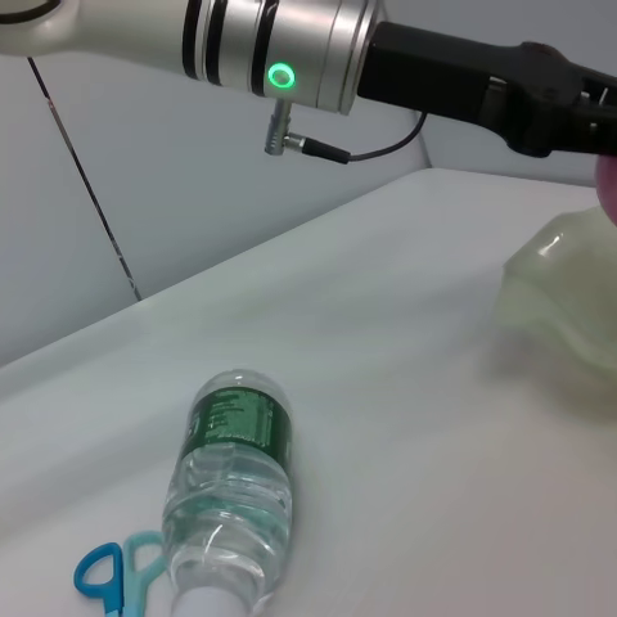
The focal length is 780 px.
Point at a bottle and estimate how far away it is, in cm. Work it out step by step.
Location: (229, 507)
Edges: (169, 493), (291, 493)
Apparent span = 291 - 169 = 122 px
Physical span ~ 5.8 cm
Distance from the camera = focal length * physical span / apparent span = 780 * 5.8 / 122 = 37.1 cm
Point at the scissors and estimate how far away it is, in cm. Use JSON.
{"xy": [124, 594], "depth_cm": 38.9}
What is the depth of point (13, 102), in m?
0.763
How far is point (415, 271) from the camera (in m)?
0.626
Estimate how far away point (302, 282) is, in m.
0.696
